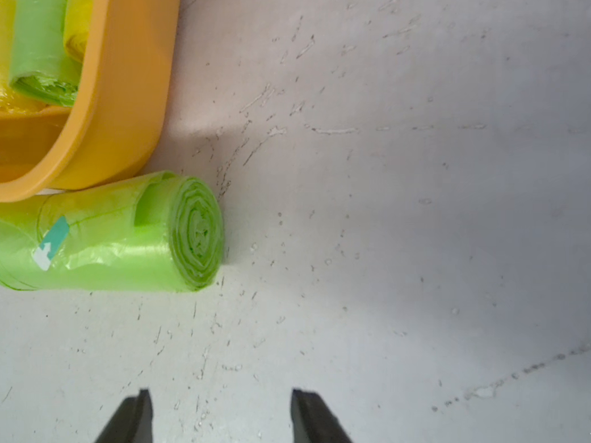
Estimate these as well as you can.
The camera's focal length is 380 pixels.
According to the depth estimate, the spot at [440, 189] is 16.5 centimeters from the camera.
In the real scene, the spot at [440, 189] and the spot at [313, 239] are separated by 5.3 centimeters, point to point.
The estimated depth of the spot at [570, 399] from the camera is 15.1 centimeters.
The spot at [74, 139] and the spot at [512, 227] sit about 16.4 centimeters from each other.
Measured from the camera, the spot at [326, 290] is 17.4 centimeters away.
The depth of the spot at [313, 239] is 17.7 centimeters.
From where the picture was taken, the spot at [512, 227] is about 15.8 centimeters away.
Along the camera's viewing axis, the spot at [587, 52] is 15.5 centimeters out.
